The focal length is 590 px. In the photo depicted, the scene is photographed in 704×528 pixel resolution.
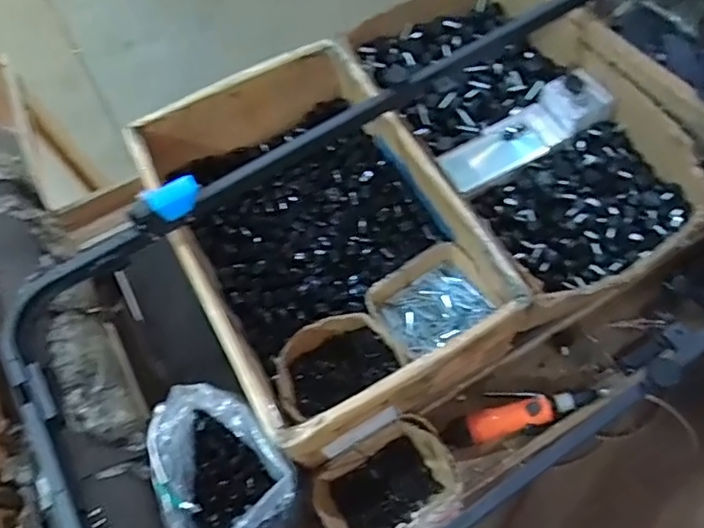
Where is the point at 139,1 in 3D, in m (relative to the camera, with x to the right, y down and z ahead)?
(-0.739, -0.919, 2.108)

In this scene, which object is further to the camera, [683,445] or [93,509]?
[683,445]

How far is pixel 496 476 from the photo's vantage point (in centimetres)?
76.5

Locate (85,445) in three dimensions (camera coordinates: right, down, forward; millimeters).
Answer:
(-285, 195, 661)

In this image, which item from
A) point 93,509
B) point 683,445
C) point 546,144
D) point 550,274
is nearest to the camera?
point 93,509

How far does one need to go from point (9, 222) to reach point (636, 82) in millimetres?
907

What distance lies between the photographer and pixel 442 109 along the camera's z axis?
39.28 inches

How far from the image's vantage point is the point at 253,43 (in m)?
1.972

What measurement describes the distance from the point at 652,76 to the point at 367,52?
457 mm

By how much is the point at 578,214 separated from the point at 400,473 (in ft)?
1.482

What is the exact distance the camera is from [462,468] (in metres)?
0.842

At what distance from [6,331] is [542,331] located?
0.685 m

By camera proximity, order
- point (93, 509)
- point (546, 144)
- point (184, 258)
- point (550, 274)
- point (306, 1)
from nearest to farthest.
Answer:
point (93, 509)
point (184, 258)
point (550, 274)
point (546, 144)
point (306, 1)

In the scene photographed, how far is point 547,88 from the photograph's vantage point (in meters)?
0.945

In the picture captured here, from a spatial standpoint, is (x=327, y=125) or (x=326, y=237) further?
(x=326, y=237)

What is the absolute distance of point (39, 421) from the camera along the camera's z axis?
0.643 m

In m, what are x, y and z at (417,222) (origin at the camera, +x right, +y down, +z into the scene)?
(0.099, -0.063, 0.889)

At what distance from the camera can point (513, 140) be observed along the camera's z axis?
98.2 centimetres

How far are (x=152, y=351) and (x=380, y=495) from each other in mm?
430

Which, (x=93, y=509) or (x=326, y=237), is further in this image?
(x=326, y=237)

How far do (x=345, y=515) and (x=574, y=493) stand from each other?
826 mm

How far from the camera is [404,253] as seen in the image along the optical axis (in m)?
0.899

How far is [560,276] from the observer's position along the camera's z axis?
0.839 metres
